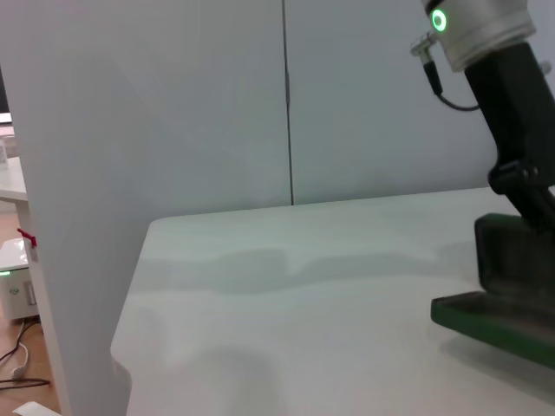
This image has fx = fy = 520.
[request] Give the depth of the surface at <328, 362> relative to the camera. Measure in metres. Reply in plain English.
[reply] Maybe 0.441 meters.
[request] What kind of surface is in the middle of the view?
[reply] A plain white tabletop
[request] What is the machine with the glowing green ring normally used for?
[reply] Moving and handling objects
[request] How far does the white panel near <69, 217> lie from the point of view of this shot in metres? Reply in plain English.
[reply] I'd say 0.783 meters.
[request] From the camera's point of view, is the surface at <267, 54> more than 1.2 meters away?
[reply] No.
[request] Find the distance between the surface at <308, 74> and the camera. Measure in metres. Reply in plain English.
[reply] 0.779 meters or so.
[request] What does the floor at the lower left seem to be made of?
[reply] Wood or wood-look flooring
